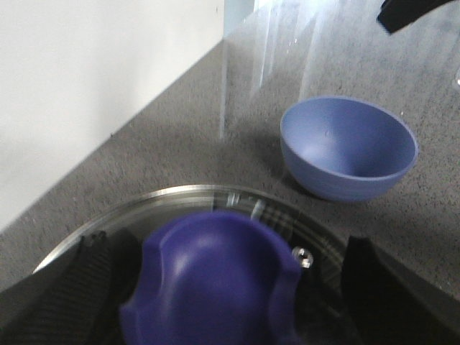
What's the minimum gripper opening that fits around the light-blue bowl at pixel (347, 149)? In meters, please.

0.145

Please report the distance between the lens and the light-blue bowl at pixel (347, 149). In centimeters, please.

45.7

